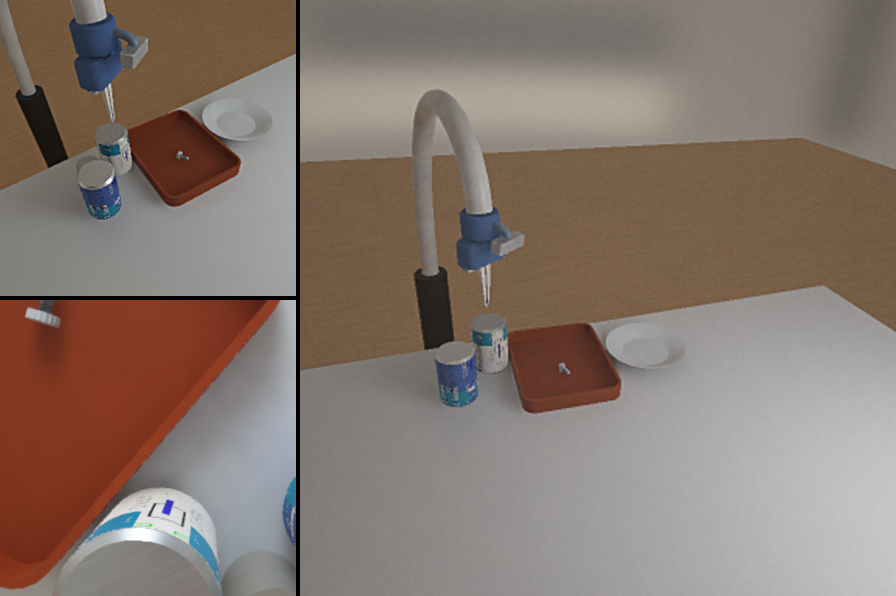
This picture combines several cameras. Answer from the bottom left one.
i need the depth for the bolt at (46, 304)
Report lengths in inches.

around 11.5 in

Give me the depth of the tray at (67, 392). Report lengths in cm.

around 30.8 cm

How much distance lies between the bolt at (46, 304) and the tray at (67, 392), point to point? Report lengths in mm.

around 53 mm

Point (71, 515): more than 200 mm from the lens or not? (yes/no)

yes

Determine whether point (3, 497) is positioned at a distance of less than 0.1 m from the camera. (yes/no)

no

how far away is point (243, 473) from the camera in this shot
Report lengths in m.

around 0.303 m

